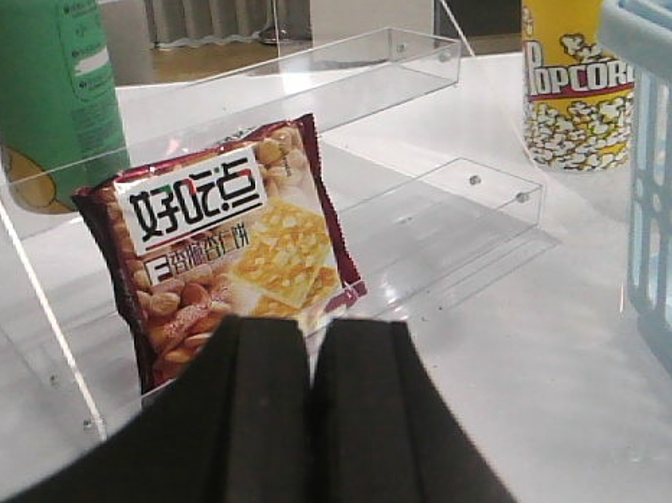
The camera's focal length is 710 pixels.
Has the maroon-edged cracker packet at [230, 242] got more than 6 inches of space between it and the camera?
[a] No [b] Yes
b

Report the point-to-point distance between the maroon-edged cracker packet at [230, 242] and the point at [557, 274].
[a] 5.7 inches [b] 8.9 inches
b

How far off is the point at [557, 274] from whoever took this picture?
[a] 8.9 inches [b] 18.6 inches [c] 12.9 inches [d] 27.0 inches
b

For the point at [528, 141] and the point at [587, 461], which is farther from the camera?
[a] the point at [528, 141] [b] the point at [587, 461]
a

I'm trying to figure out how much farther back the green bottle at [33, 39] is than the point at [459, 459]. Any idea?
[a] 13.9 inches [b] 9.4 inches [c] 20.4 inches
b

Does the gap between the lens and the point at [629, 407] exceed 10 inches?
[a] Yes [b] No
a

